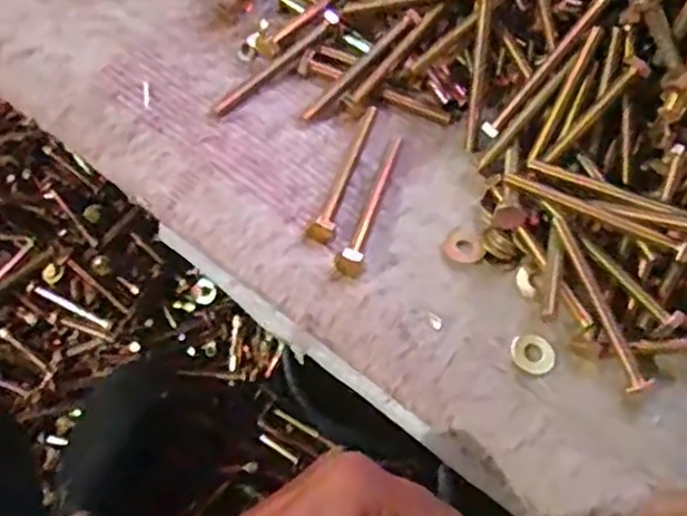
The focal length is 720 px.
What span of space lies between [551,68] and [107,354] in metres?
0.566

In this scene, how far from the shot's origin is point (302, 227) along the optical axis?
0.417 m

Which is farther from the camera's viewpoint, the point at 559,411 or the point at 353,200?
the point at 353,200

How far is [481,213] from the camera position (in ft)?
1.432

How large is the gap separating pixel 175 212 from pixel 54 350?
445 mm

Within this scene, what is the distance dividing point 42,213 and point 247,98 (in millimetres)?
460

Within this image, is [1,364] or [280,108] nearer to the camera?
[280,108]

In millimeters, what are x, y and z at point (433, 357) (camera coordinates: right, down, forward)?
(48, 52, 379)

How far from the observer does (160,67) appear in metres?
0.472

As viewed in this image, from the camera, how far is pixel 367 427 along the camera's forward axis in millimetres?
772

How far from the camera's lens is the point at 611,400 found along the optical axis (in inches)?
15.12

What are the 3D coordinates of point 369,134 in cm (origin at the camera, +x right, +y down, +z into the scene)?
(1.7, -8.0, 45.8)

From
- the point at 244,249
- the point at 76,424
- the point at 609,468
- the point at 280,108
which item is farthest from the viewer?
the point at 76,424

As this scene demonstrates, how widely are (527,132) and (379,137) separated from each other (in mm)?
93

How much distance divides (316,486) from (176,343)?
0.526m

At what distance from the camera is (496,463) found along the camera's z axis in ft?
1.185

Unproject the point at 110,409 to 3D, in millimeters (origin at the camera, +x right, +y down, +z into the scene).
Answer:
(-248, 161, 771)

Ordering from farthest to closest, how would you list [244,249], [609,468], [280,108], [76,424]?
[76,424], [280,108], [244,249], [609,468]

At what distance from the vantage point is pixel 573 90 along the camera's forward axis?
16.68 inches

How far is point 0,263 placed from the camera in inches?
31.27

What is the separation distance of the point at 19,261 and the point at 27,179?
4.64 inches

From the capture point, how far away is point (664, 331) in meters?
0.387
